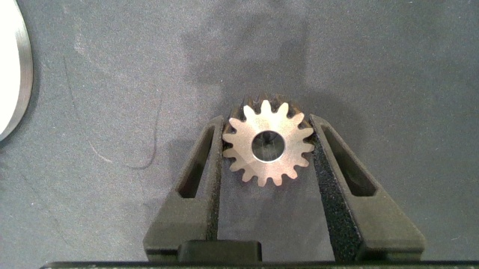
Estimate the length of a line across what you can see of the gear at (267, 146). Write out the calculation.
Real size ≈ 3.6 cm
Edges: (266, 98), (269, 177)
Size in pixels = √((269 - 266)² + (177 - 98)²) = 79 px
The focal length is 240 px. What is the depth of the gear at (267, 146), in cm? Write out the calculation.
Distance = focal length · real size / size in pixels = 240 · 3.6 / 79 = 10.9 cm
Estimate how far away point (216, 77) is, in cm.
12.5
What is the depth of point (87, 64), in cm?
12.4
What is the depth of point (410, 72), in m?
0.12
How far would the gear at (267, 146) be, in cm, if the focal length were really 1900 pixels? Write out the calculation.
Distance = focal length · real size / size in pixels = 1900 · 3.6 / 79 = 86.6 cm
